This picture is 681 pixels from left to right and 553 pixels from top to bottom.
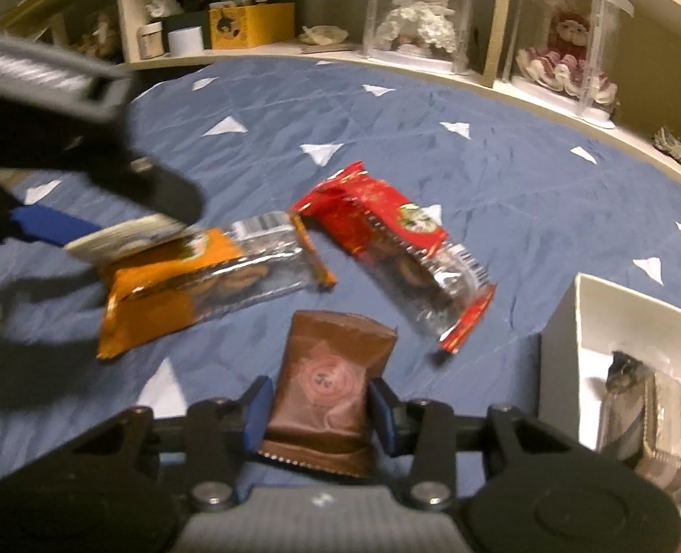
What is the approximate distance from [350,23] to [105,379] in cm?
79.6

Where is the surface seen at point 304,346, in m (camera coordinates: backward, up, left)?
(-0.136, -0.026, 0.013)

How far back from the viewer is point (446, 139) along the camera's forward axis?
0.327m

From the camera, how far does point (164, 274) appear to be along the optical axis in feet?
0.562

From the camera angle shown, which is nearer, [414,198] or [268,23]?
[414,198]

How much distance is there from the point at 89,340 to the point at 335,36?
2.031 ft

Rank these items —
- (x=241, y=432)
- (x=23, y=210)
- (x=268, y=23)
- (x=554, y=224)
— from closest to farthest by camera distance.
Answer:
(x=241, y=432) → (x=23, y=210) → (x=554, y=224) → (x=268, y=23)

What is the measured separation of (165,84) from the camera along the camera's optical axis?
1.426 feet

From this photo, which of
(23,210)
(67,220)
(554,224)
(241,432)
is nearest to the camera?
(241,432)

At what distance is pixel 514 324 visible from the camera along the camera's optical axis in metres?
0.207

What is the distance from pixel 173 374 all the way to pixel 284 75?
15.55 inches

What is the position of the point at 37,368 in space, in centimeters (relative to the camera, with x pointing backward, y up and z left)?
(-15.6, -5.0, 17.6)

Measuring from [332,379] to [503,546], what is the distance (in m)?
0.094

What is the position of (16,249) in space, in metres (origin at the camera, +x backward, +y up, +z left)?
(-0.208, 0.028, 0.255)

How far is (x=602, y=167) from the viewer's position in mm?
335

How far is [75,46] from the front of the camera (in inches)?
28.60

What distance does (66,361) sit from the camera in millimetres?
162

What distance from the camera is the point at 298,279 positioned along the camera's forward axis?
21.3cm

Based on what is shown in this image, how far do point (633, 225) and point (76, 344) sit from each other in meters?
0.462

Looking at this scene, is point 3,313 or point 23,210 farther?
point 3,313

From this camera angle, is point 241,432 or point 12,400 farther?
point 12,400

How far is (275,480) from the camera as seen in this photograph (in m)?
0.135

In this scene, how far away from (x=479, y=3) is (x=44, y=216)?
571 millimetres
